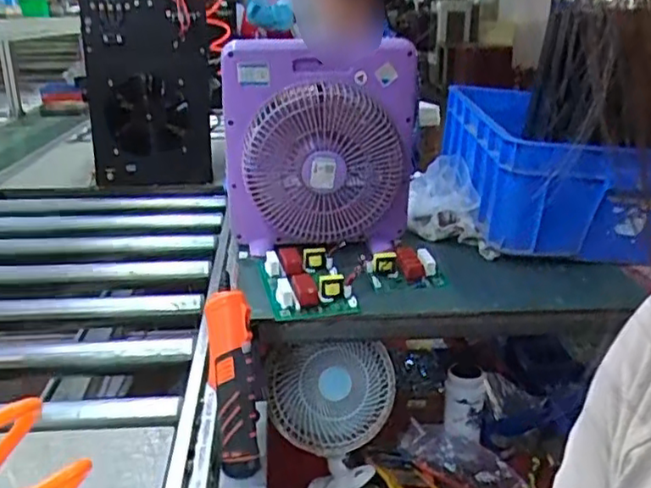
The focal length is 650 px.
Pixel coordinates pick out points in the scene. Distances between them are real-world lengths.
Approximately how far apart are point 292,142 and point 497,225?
1.200 ft

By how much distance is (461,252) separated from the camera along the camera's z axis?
42.99 inches

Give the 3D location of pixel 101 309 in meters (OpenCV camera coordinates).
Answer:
(-0.350, 0.103, 1.010)

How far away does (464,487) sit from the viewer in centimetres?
108.3

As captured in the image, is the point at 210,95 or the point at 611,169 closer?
the point at 611,169

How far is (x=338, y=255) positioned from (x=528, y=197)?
0.32 m

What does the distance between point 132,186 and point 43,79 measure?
122.5 cm

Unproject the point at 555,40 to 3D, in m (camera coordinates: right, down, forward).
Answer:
(0.386, -0.342, 1.084)

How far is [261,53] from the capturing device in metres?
1.00

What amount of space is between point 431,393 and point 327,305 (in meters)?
0.52

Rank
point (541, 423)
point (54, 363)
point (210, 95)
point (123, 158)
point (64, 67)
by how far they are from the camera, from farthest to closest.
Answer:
point (64, 67), point (210, 95), point (123, 158), point (541, 423), point (54, 363)

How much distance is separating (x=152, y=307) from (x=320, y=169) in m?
0.34

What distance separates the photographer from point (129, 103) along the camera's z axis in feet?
4.65

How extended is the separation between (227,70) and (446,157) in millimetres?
530

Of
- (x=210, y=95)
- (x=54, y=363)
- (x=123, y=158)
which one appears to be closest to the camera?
(x=54, y=363)

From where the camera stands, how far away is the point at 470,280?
990mm

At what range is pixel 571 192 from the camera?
103.7 cm

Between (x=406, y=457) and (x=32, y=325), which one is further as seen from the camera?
(x=406, y=457)

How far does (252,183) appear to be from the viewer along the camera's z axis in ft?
3.44

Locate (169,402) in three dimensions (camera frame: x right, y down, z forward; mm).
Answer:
(-184, 187, 764)

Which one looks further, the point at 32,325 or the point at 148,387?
the point at 32,325

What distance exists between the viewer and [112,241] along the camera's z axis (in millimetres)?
1239

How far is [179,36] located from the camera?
4.952 ft
